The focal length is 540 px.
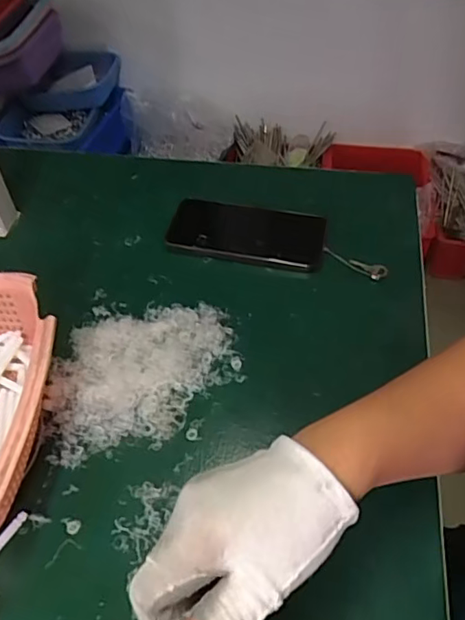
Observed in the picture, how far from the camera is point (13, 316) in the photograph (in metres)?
0.46

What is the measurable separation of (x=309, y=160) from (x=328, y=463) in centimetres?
146.8

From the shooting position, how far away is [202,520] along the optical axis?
10.39 inches

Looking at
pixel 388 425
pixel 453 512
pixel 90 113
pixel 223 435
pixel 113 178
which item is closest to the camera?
pixel 388 425

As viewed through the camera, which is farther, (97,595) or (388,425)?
(97,595)

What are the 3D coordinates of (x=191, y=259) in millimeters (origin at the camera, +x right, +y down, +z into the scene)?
(-42, -51, 549)

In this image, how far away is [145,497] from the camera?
393mm

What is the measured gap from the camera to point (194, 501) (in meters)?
0.28

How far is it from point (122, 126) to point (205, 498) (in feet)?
4.57

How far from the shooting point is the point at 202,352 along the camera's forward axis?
1.529 feet

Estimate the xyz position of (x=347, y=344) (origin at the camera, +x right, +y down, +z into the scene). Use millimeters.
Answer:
(102, 31, 480)

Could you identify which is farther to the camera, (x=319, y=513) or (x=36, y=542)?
(x=36, y=542)

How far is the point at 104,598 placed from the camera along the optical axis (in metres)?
0.35

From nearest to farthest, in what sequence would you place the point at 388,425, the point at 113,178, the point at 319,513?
the point at 319,513
the point at 388,425
the point at 113,178

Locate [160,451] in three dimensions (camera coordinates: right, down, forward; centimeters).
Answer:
(-5.5, 10.8, 41.8)

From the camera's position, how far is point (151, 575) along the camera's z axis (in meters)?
0.26

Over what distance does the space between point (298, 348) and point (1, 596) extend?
28.7cm

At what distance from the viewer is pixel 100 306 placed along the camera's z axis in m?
0.51

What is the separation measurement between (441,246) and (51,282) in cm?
114.7

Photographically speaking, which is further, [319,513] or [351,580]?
[351,580]

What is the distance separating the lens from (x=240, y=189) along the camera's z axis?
2.007ft

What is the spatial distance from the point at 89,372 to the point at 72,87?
4.067ft

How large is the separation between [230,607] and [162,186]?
1.543 feet
